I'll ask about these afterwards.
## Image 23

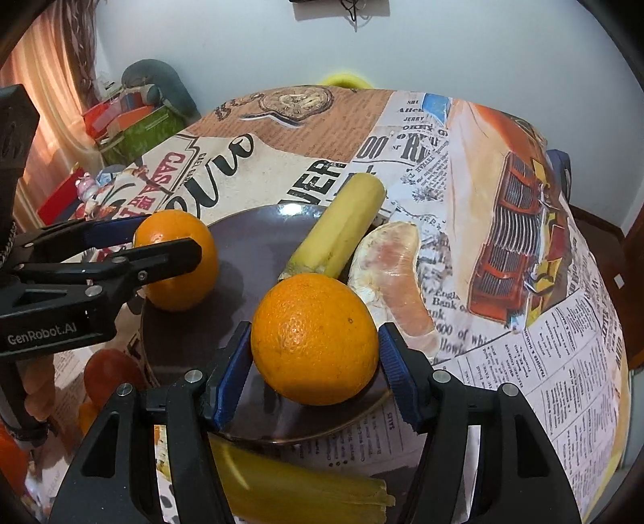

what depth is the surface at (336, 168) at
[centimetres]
27.6

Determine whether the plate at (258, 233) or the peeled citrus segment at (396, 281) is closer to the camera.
peeled citrus segment

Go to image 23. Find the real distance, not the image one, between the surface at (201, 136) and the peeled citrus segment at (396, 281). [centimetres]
39.6

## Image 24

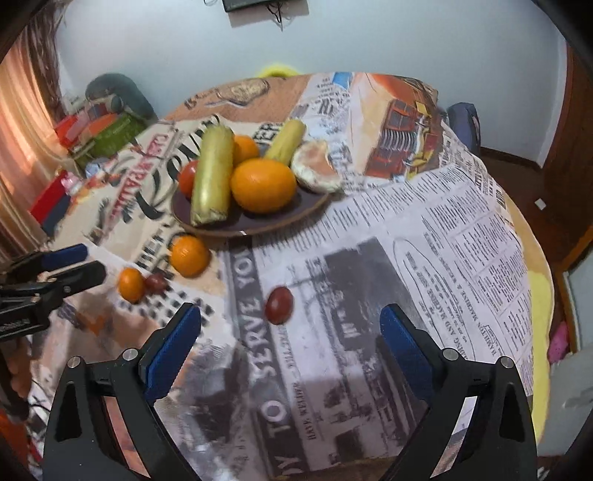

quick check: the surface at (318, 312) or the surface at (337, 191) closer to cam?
surface at (318, 312)

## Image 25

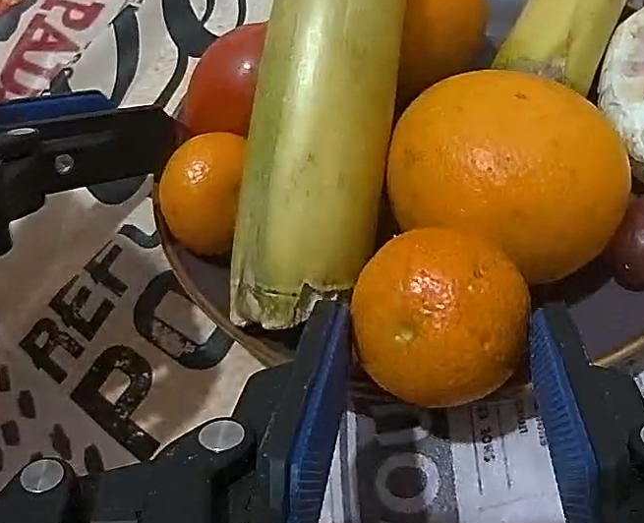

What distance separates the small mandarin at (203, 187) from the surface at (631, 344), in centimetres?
11.4

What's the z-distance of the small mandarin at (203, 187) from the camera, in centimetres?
15.9

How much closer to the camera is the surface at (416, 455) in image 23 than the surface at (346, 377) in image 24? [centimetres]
3.6

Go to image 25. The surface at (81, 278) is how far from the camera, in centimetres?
21.4

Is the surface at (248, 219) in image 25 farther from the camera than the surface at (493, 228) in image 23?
no

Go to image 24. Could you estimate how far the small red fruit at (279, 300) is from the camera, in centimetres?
16.3

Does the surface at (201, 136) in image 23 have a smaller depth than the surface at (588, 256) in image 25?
no

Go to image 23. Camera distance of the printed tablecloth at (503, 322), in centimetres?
13.4

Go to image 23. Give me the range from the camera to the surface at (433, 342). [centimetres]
11.5

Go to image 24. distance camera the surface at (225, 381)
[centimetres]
13.7

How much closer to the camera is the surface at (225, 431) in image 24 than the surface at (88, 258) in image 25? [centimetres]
10.6

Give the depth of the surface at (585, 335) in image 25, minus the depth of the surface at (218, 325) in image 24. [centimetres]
-3.1

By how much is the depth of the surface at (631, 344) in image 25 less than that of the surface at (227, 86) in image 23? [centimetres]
90.2

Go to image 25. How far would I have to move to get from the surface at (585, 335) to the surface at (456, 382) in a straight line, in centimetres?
4.3

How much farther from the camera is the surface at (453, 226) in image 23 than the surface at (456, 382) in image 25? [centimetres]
7.6

